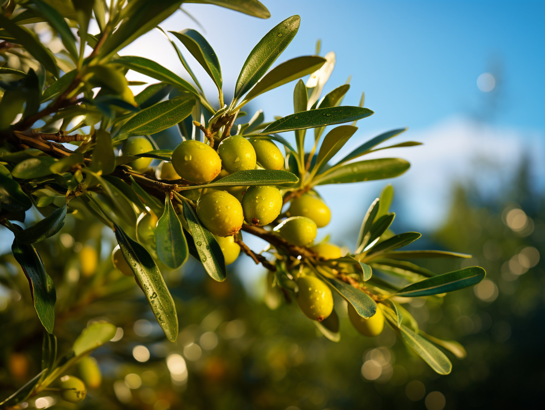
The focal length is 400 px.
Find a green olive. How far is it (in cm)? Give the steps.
Location: (196, 161)
Endpoints: (174, 150), (219, 172)
Apparent size = sqrt((219 - 174)**2 + (172 - 150)**2) = 50 px
Physical size ~ 1.9 cm
Depth = focal length * physical size / apparent size = 400 * 1.9 / 50 = 15.2 cm
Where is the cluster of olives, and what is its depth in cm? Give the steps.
Location: (245, 209)
Endpoints: (132, 137), (382, 316)
Apparent size = sqrt((382 - 132)**2 + (316 - 137)**2) = 307 px
Physical size ~ 13.4 cm
Depth = focal length * physical size / apparent size = 400 * 13.4 / 307 = 17.5 cm
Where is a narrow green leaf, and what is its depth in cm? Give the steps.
Location: (150, 283)
Endpoints: (115, 224), (177, 336)
Apparent size = sqrt((177 - 115)**2 + (336 - 224)**2) = 128 px
Physical size ~ 5.1 cm
Depth = focal length * physical size / apparent size = 400 * 5.1 / 128 = 15.9 cm
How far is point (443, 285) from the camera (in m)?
0.190
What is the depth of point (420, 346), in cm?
18.4
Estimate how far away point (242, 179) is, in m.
0.152
